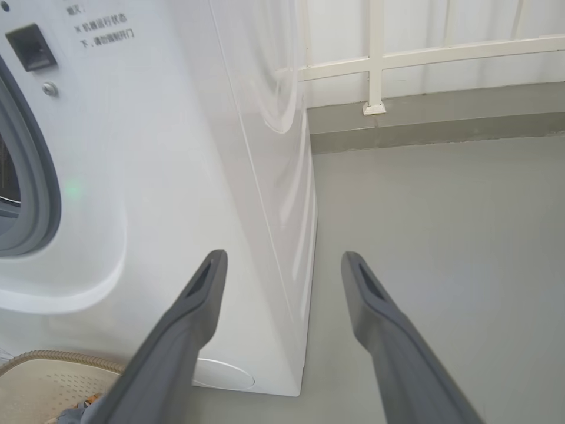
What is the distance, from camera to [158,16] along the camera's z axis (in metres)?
0.113

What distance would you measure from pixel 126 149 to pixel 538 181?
898 mm

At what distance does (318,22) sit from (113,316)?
0.885 meters

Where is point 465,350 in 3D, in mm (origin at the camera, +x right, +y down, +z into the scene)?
(271, 205, 431)

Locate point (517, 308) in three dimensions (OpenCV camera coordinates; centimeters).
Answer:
(37.9, 15.7, 46.8)

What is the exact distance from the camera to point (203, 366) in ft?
1.162

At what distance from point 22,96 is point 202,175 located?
126 mm

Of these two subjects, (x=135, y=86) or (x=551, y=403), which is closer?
(x=135, y=86)

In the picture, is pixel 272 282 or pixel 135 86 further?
pixel 272 282

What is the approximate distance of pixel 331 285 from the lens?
559 mm

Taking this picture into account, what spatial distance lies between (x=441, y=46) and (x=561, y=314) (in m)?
0.742

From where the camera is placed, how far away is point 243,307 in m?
0.247

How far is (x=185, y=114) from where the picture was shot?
0.138 metres

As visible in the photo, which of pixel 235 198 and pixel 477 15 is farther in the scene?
pixel 477 15

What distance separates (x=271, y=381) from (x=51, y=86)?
0.366 metres

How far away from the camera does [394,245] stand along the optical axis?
618 mm

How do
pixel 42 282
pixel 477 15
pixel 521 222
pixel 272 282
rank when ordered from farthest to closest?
1. pixel 477 15
2. pixel 521 222
3. pixel 42 282
4. pixel 272 282

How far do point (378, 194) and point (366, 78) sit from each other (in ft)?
1.355

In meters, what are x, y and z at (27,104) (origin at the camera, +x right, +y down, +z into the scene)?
(-0.159, -0.067, 0.170)

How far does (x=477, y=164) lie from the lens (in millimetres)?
806

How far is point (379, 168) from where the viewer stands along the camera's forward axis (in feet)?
2.835

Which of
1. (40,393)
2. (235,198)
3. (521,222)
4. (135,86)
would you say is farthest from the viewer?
(521,222)

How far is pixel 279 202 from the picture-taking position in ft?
0.927
